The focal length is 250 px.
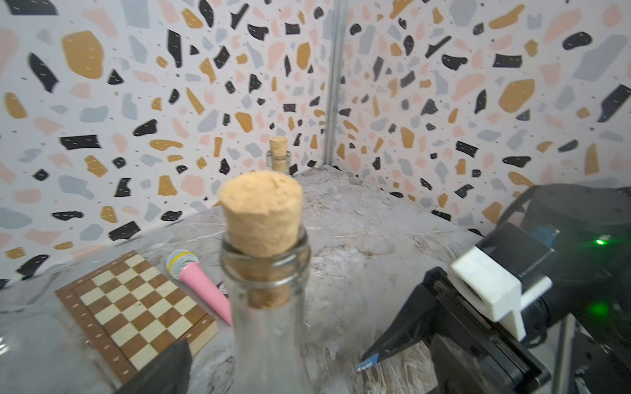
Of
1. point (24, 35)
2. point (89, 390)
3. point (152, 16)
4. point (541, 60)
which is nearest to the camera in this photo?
point (89, 390)

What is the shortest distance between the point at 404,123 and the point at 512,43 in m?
0.268

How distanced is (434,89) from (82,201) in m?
0.832

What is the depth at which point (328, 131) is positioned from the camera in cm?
92.0

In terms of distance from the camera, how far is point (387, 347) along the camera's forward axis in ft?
0.669

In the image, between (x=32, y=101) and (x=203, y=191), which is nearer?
(x=32, y=101)

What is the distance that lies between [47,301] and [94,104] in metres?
0.324

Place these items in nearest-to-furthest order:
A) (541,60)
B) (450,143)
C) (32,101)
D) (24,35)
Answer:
(24,35)
(32,101)
(541,60)
(450,143)

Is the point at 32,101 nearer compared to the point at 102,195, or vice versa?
the point at 32,101

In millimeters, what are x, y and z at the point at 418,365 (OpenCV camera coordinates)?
(153, 236, 358)

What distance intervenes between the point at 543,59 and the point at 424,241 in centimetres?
41.7

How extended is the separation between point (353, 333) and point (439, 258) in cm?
28.4

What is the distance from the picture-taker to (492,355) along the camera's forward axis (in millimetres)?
173

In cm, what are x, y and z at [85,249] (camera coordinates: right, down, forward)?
(-47.7, 10.2, 49.7)

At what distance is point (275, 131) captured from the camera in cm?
76.0

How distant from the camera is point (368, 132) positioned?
83.2 cm

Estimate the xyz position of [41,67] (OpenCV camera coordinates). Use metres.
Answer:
(-0.422, -0.187, 0.384)

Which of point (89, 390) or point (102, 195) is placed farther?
point (102, 195)

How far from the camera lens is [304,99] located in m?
0.800

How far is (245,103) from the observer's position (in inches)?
25.84

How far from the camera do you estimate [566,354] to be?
15.01 inches

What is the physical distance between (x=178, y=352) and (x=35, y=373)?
42.6 centimetres

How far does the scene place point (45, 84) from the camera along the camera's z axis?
391mm
